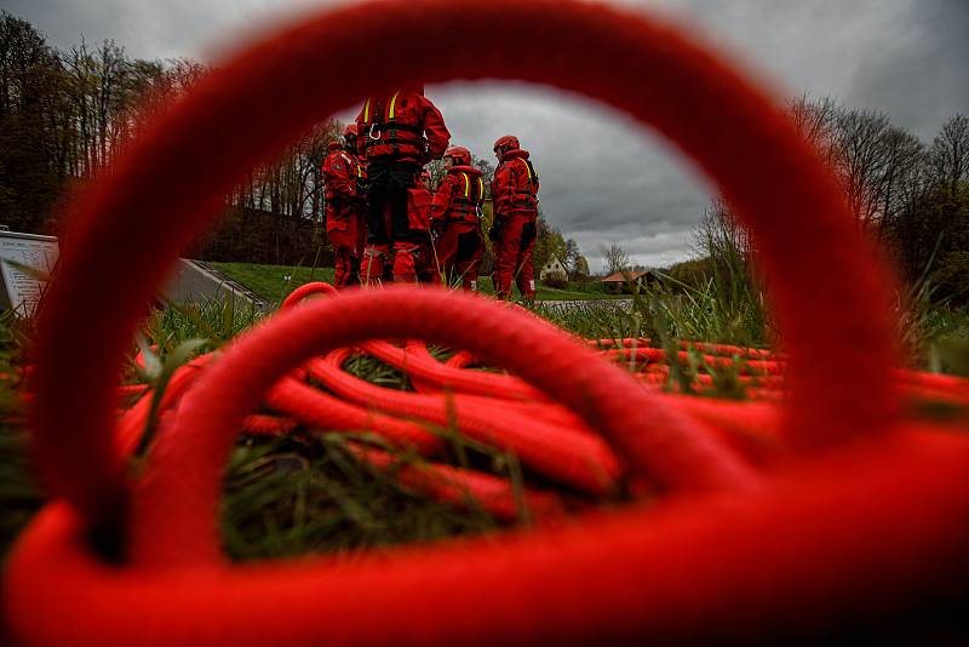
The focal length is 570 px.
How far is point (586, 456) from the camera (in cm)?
131.5
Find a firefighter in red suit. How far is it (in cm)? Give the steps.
Position in the image: (397, 178)
Edges: (395, 280), (402, 91)
Apparent span = sqrt((402 - 395)**2 + (280 - 91)**2) = 189 px
True span ~ 162.0 cm
Depth = focal length * true span / apparent span = 570 * 162.0 / 189 = 488.6 cm
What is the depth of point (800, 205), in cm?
112.2
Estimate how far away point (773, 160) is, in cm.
111.7
